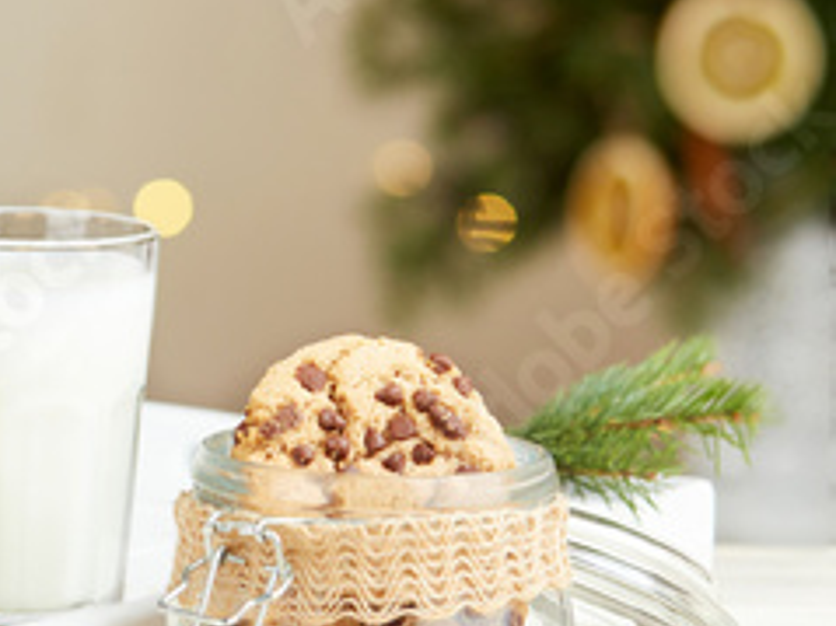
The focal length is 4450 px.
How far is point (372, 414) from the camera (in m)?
1.153
